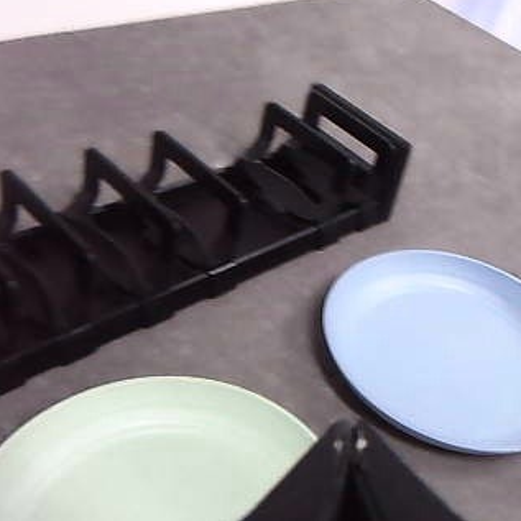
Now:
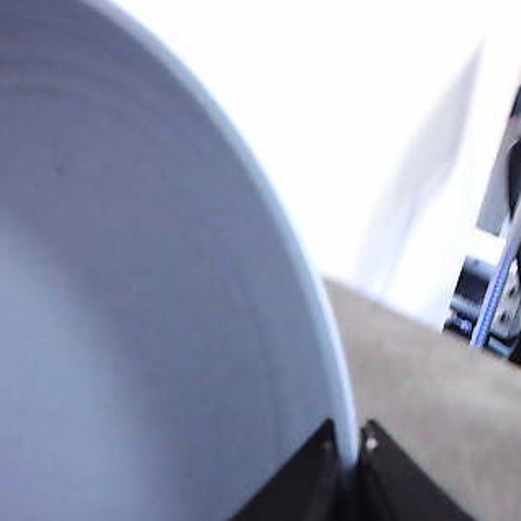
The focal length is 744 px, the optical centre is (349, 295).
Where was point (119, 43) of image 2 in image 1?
out of view
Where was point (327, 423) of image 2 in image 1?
on the gripper
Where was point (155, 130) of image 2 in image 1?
out of view
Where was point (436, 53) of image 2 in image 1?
out of view
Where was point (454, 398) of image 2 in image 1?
[514, 104]
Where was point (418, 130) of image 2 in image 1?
out of view
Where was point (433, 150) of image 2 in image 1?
out of view
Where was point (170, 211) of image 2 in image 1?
out of view
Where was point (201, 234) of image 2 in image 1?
out of view
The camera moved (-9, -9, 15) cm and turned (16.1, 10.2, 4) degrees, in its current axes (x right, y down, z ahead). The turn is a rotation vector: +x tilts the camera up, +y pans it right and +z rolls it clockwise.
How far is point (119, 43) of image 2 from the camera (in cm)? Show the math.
Match in image 1: out of view, so can't triangulate
Depth ≈ 14.7 cm
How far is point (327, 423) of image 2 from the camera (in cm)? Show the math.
Match in image 1: it moves with the camera, so can't triangulate
Depth ≈ 12.7 cm
